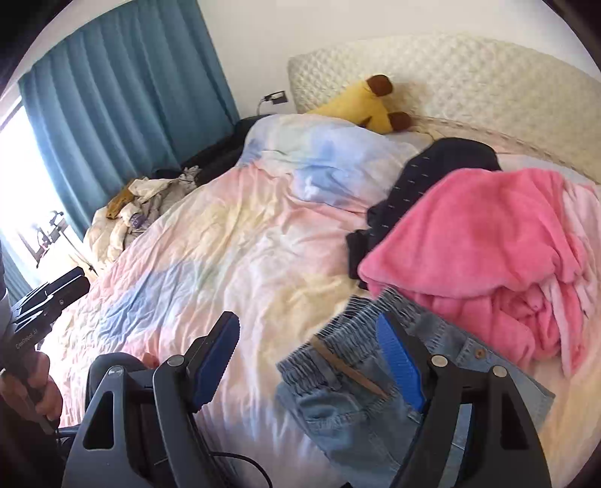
What's the distance to the point at <240, 257> from the camera position in mm? 565 mm.
Let me know the depth of the point at <198, 162>. (in mm) 1681 mm.
Taking the point at <393, 285> as the closer one, how much farther is the point at <278, 298> in mm? 115 mm.
Distance between the point at <198, 162> and the point at <367, 110> please
(in mm) 1538 mm.
